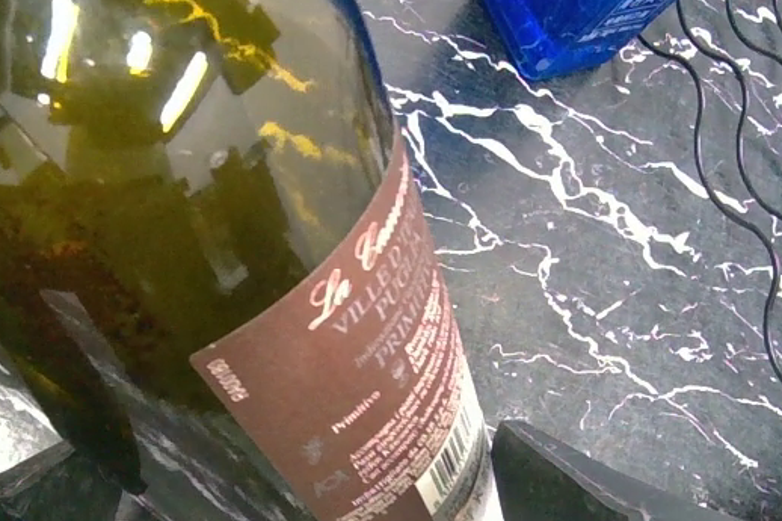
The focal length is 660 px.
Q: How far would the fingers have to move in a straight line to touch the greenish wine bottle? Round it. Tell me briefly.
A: From the fingertips, the distance to the greenish wine bottle comes to 10 cm.
